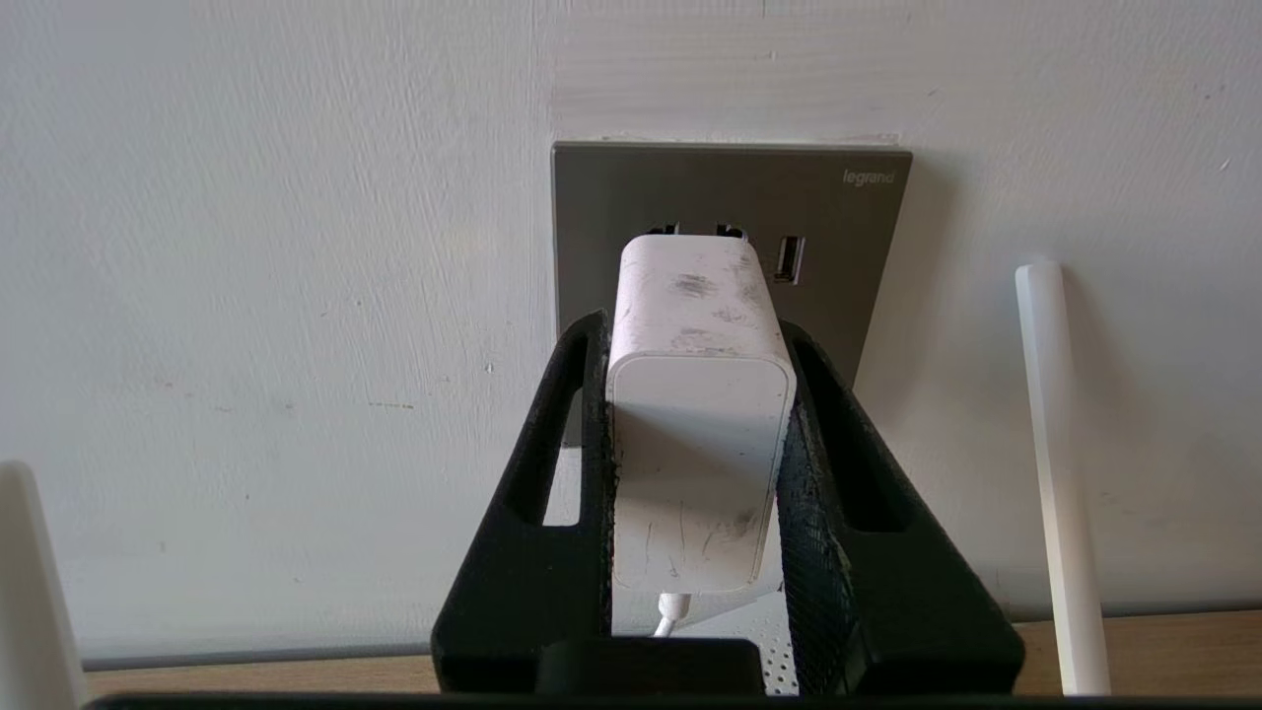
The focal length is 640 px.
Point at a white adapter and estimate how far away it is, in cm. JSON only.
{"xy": [700, 424], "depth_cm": 10.3}
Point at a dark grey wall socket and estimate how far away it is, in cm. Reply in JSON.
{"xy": [730, 188], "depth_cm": 15.4}
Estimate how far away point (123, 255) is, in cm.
16.4
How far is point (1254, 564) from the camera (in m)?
0.254
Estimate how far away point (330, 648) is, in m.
0.252
